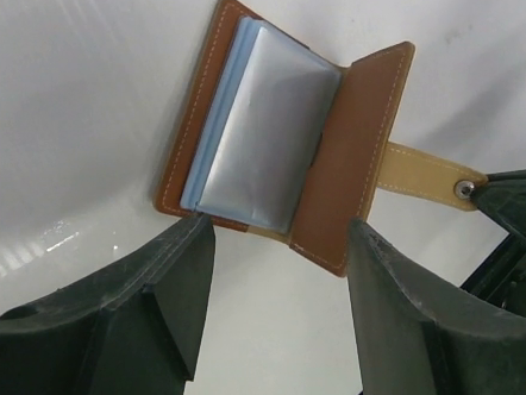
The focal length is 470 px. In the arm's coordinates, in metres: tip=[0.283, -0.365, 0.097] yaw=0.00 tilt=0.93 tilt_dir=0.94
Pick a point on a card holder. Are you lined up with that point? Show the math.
Card holder: pixel (356, 162)
Going straight down, the gripper lands at: (174, 182)
Offset right in the picture ≈ 0.061 m
Offset up in the picture ≈ 0.010 m
Picture right, in the arm's axes = (cos(yaw), sin(yaw)) = (cos(0.00), sin(0.00)) = (1.000, 0.000)
Picture up, in the arm's axes = (-sin(yaw), cos(yaw)) = (0.000, 1.000)
Move = offset right × picture right + offset up × picture up = 0.061 × (1.000, 0.000) + 0.010 × (0.000, 1.000) = (0.061, 0.010) m
New position = tip + move = (0.283, -0.365) + (0.061, 0.010) = (0.344, -0.355) m
Length of the move = √(0.061² + 0.010²) = 0.062 m
Lined up (within 0.02 m)? 0.062 ≥ 0.02, so no
